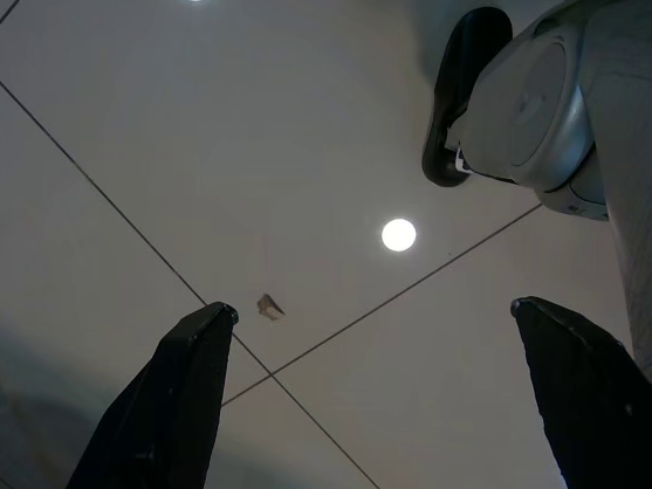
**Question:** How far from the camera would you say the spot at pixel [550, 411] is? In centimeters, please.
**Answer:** 9.4

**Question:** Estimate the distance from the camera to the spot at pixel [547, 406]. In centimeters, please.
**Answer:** 9.6

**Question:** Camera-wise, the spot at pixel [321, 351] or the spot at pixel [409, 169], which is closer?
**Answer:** spot at pixel [409, 169]

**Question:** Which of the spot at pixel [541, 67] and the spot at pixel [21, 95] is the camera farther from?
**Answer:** spot at pixel [21, 95]

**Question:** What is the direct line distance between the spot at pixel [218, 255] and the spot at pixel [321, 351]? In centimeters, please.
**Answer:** 21.8

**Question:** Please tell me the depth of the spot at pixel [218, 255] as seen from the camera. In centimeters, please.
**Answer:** 68.5

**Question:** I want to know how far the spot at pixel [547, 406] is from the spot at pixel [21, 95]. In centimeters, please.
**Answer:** 73.9

